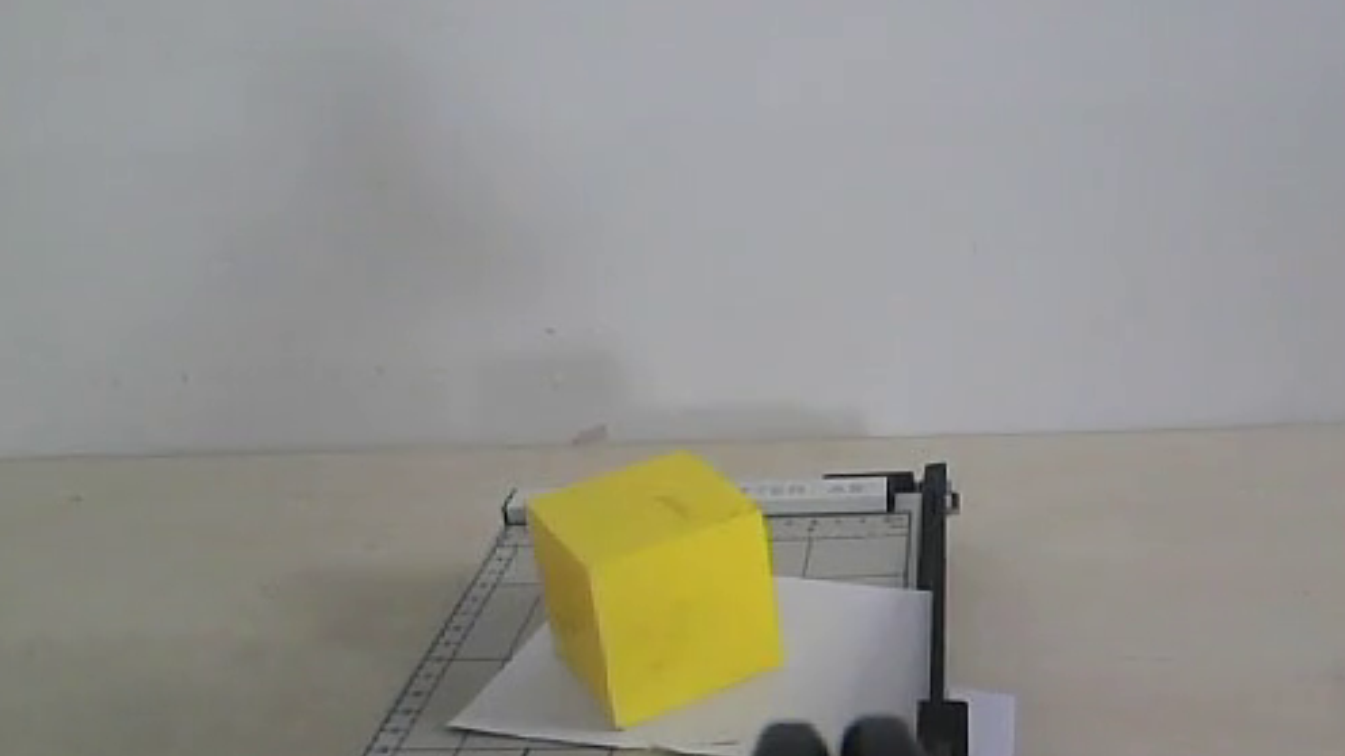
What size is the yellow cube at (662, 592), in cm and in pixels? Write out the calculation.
True size ≈ 8.3 cm
Edges: (622, 471), (698, 697)
Size in pixels = √((698 - 622)² + (697 - 471)²) = 238 px
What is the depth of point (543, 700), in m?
0.45
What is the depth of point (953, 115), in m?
0.64
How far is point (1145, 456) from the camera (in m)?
0.67
